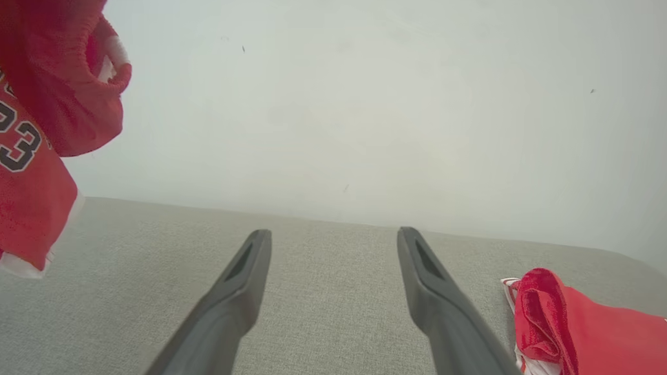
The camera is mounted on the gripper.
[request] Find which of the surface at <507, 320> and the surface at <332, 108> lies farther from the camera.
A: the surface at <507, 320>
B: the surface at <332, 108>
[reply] B
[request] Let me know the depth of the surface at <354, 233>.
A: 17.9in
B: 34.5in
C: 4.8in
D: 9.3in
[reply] A
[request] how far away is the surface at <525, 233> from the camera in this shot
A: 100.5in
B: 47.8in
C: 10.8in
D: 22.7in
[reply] D
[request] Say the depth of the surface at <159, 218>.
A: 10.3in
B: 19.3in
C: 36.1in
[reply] B
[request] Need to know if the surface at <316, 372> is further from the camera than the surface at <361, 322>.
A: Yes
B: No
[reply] B
